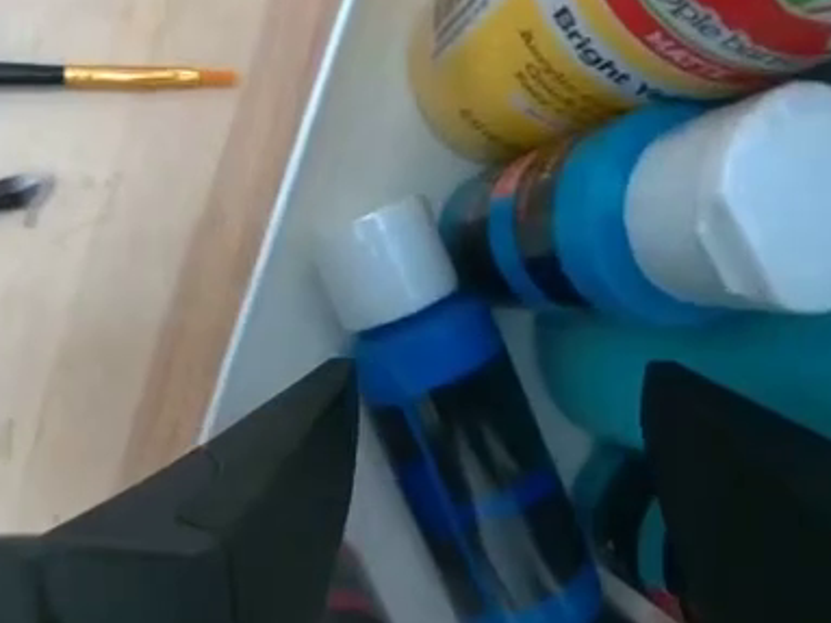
**In image terms, which way, left or right, should the gripper shift to go from the blue bottle at (487, 500) over to the white cap at (766, 192)?**
Right.

**Viewed in portrait after a clockwise quarter-turn, does the yellow bottle at (612, 7) lie toward the bottom or top?**
Bottom.

**If pixel rows were numbered from the bottom of the photo upward, which of the blue bottle at (487, 500) or the yellow bottle at (612, 7) would sit on a lower-numbered row?**
The blue bottle.

**Which way would a fan aimed from the yellow bottle at (612, 7) at the white cap at (766, 192) push the air, left or right as seen by the camera?**
Right.

**If the yellow bottle at (612, 7) and the blue bottle at (487, 500) were slid sideways until both sat on one line of sight from the camera, which would be hidden behind the other, the yellow bottle at (612, 7) or the blue bottle at (487, 500)?**
The blue bottle.

